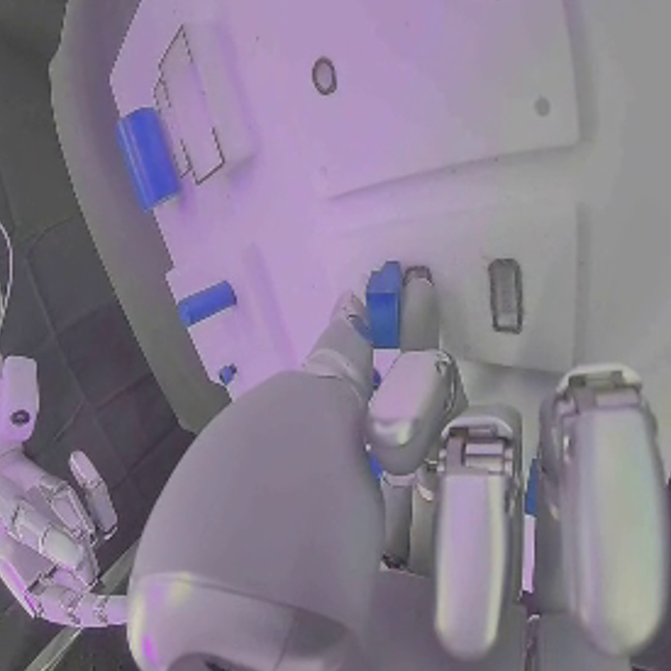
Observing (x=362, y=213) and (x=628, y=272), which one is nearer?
(x=628, y=272)

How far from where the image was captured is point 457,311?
5.08 inches

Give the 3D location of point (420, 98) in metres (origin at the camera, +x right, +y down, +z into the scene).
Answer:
(0.029, -0.066, 0.102)

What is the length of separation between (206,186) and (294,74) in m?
0.112

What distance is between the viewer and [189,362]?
0.426m

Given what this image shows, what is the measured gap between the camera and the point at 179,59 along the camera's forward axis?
0.502 ft

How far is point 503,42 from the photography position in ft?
0.256

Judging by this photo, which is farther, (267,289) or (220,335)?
(220,335)

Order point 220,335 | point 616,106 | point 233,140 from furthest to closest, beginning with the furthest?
point 220,335
point 233,140
point 616,106

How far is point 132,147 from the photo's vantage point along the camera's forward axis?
207mm

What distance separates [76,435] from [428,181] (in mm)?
1154

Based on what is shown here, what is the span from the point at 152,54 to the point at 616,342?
1.017ft

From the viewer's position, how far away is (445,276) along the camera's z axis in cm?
12.7

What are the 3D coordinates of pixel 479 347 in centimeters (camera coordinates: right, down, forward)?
(6.0, 0.3, 12.9)

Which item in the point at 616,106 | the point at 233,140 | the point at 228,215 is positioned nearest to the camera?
the point at 616,106

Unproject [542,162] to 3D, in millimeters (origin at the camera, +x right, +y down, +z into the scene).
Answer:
(66, -47, 90)

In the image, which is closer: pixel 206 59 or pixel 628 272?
pixel 628 272

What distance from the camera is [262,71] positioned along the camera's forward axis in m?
0.143

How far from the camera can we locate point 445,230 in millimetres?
119

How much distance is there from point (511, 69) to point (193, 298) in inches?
7.82

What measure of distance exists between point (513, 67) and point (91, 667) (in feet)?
4.077

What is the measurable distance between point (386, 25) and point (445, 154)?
43 mm

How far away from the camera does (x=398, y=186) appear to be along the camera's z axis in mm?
128
